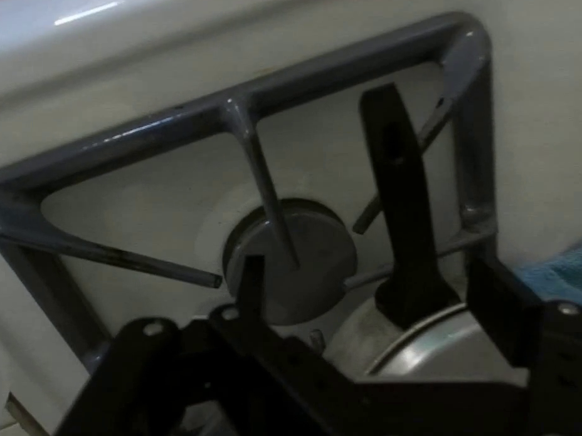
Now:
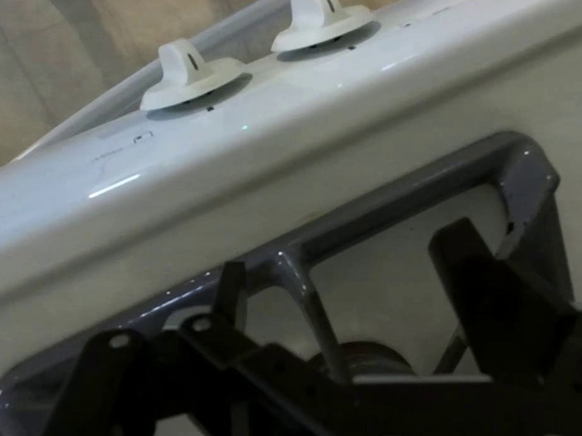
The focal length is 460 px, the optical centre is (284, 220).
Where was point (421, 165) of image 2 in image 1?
[371, 35]
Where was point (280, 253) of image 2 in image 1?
[230, 100]
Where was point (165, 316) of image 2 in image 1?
[126, 144]
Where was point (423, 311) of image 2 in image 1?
[361, 177]
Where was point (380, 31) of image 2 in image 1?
out of view
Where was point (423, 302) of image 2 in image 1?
[361, 169]
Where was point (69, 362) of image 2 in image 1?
[42, 172]
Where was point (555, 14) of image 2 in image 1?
out of view
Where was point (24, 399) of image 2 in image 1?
[4, 198]
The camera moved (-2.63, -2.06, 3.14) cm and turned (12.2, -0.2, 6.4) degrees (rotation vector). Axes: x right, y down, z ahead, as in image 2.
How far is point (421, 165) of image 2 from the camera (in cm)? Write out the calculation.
In image 1: (371, 35)
Lens distortion: small
With the camera's turn undone = (371, 35) rotated by (-12.2, 0.2, -6.4) degrees = (353, 133)
Disparity in x = 353 - 421 = -68 px
Pixels from centre = 353 - 284 = 69 px
Depth = (focal length * move right - pixels from centre * move ahead) / disparity = (460 * (-2.63) - 69 * 3.14) / (-68) = (-1209.8 - 216.66) / (-68) = -1426.46 / (-68) = 21.0 cm
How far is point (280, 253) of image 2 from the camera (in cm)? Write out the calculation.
In image 1: (230, 100)
Lens distortion: small
With the camera's turn undone = (230, 100) rotated by (-12.2, 0.2, -6.4) degrees = (226, 207)
Disparity in x = 226 - 280 = -54 px
Pixels from centre = 226 - 284 = -58 px
Depth = (focal length * move right - pixels from centre * move ahead) / disparity = (460 * (-2.63) - (-58) * 3.14) / (-54) = (-1209.8 - (-182.12)) / (-54) = -1027.68 / (-54) = 19.0 cm
